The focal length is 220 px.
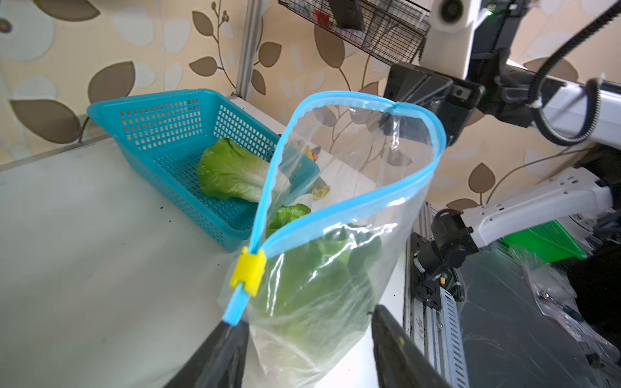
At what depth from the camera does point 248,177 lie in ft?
1.398

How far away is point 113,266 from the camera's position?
31.1 cm

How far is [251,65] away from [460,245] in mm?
827

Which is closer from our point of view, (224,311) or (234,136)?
(224,311)

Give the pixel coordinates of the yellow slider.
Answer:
(248, 274)

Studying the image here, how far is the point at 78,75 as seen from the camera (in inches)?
15.46

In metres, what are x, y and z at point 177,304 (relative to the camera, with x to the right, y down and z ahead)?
(-0.189, 0.149, 0.308)

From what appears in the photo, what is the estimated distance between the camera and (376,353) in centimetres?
8.8

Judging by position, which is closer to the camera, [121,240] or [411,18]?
[121,240]

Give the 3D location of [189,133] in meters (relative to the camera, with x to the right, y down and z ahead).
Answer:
(-0.294, -0.137, 0.526)

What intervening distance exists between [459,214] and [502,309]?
0.291 m

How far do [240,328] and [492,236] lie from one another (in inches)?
20.83

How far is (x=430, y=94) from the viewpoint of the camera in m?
0.233

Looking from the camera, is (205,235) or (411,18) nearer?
(205,235)

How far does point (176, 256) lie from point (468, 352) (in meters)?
0.571

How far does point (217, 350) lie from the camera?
0.224ft

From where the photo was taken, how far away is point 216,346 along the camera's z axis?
0.227 feet

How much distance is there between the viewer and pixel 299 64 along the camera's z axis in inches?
29.03
